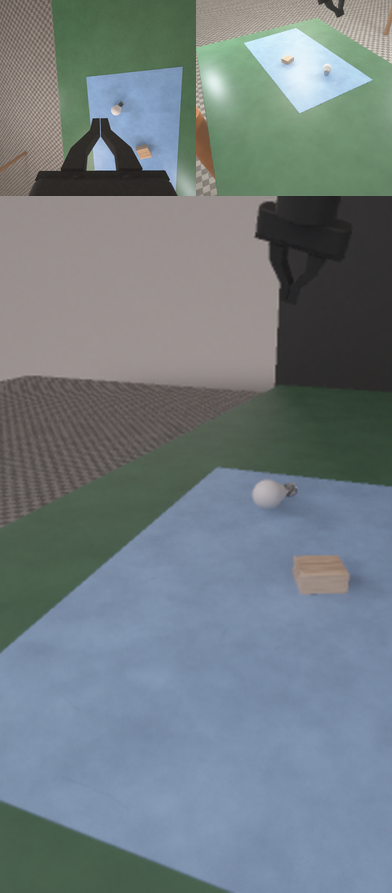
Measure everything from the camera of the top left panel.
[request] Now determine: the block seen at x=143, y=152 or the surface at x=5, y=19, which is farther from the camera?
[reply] The surface at x=5, y=19.
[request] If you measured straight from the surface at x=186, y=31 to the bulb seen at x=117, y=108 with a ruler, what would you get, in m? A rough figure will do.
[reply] 0.29 m.
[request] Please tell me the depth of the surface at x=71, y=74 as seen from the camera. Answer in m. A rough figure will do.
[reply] 0.37 m.
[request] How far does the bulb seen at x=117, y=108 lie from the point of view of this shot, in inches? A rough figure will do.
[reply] 12 in.
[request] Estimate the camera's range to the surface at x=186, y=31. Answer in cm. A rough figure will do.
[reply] 25 cm.
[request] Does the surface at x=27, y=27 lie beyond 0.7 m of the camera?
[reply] Yes.
